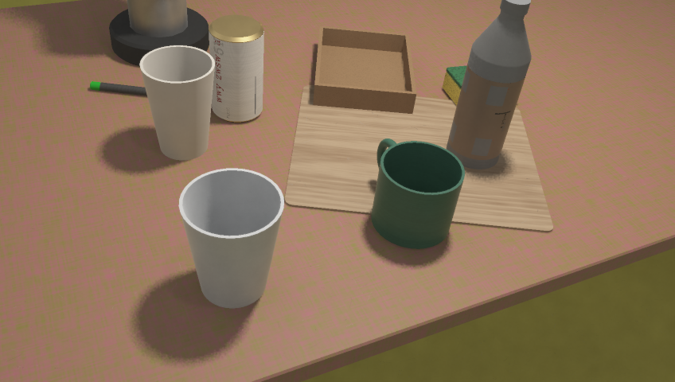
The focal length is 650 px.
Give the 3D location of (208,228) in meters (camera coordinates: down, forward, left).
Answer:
(0.036, 0.623, 0.123)

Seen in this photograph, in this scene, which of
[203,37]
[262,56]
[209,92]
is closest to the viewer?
[209,92]

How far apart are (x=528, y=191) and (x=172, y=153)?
42.8cm

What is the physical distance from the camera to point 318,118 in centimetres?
85.8

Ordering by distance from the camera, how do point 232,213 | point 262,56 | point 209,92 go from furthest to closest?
point 262,56 > point 209,92 > point 232,213

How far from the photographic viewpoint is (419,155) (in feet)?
2.356

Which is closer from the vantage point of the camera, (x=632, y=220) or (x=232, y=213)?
(x=232, y=213)

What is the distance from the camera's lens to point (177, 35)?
926 mm

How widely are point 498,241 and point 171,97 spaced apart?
391mm

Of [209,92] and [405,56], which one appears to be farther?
[405,56]

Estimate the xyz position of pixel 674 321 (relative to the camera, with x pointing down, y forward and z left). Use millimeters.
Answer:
(372, 1845, -958)

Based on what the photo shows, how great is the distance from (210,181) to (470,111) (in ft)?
1.084

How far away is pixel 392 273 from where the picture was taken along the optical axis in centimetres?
66.8

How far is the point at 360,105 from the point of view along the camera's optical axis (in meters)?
0.880

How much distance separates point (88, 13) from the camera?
102.3cm

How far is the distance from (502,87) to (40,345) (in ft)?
1.760

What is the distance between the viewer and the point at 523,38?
710 mm

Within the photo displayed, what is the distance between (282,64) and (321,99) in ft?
0.405

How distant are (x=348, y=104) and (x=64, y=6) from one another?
1.657 feet

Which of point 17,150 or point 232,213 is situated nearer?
point 232,213

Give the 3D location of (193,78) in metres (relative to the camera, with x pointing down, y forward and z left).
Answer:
(-0.133, 0.768, 0.171)

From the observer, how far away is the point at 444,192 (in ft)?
2.121

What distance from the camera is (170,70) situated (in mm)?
759
